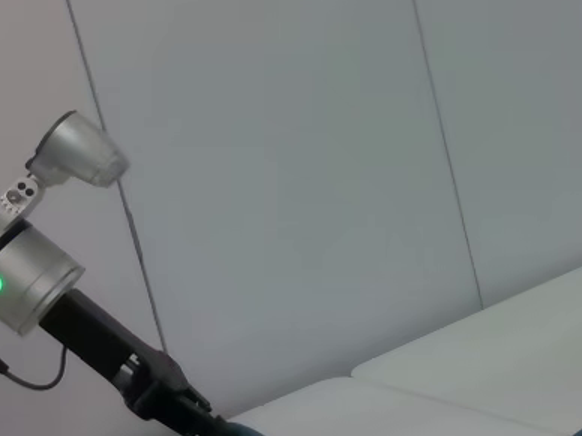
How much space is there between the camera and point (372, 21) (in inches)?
40.89

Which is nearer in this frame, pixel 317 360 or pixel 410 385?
pixel 410 385

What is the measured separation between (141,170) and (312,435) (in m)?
0.32

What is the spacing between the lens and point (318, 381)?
1013 mm

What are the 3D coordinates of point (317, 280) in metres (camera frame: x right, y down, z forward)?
(0.029, 0.070, 1.017)

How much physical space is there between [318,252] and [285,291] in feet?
0.19

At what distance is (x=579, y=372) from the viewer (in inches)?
31.57

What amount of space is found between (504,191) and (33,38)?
1.894 ft

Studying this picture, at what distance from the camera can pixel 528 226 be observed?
1138mm

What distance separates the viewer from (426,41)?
1069mm

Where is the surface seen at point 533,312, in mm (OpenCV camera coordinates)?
(276, 108, 1024)

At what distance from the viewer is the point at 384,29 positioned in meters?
1.05

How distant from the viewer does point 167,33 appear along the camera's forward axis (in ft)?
3.08

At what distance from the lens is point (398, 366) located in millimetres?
970

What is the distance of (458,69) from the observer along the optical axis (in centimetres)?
108.8

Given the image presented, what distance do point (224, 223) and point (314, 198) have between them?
10.9 cm

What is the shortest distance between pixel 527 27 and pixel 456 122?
16.4 cm

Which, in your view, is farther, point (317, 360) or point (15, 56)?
point (317, 360)

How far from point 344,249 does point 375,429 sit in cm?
27.3

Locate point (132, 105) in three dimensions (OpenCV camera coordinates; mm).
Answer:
(-158, -113, 928)
